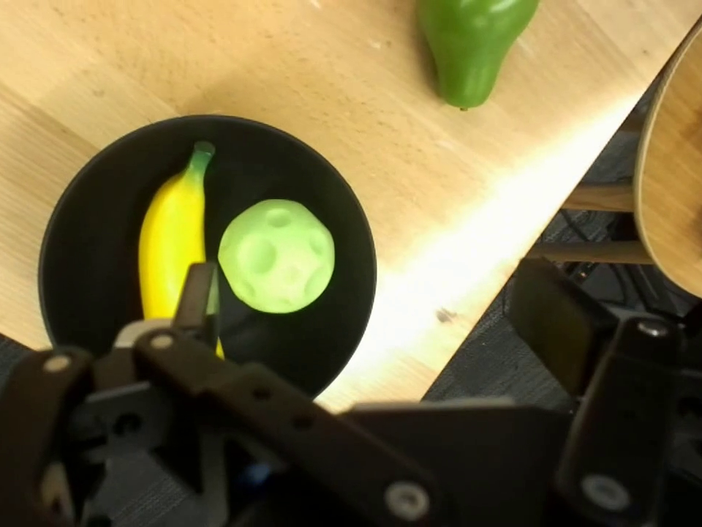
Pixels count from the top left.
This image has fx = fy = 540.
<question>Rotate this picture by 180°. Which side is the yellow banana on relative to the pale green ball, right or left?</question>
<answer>right</answer>
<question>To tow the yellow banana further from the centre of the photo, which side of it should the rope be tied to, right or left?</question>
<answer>left</answer>
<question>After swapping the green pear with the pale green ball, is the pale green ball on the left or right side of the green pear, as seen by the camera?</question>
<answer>right</answer>
